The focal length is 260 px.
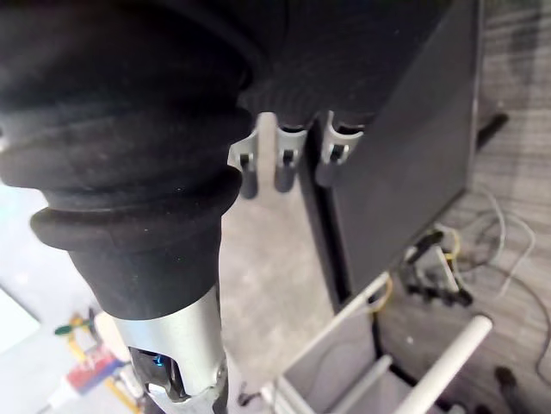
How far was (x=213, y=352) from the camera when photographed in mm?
78

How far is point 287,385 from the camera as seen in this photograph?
890mm

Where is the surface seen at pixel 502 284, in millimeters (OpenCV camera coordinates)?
(704, 210, 769)

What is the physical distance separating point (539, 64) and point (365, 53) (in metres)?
0.67

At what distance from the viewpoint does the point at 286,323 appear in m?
0.30

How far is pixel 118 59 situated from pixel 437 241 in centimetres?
95.2

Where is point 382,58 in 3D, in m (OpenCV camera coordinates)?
(0.029, -0.039, 0.065)

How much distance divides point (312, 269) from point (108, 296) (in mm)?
261

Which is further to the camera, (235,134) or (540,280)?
(540,280)

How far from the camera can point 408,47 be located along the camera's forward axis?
6.3 cm

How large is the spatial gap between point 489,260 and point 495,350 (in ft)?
1.33

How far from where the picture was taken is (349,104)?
0.08 m

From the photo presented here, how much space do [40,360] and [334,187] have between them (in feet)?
2.55

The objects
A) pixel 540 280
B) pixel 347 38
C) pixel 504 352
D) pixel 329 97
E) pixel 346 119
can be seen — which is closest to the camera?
pixel 347 38

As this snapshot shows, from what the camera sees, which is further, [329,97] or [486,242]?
[486,242]

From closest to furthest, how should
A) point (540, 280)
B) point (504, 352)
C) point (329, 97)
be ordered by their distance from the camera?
1. point (329, 97)
2. point (540, 280)
3. point (504, 352)

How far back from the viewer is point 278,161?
152mm

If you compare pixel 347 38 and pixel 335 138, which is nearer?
pixel 347 38

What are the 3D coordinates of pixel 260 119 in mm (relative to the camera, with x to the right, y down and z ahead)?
(-7, -79, 214)

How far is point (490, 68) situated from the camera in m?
0.53

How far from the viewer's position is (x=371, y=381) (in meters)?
1.32

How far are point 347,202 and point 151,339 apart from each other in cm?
27.1

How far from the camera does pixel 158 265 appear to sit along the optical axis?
0.06m
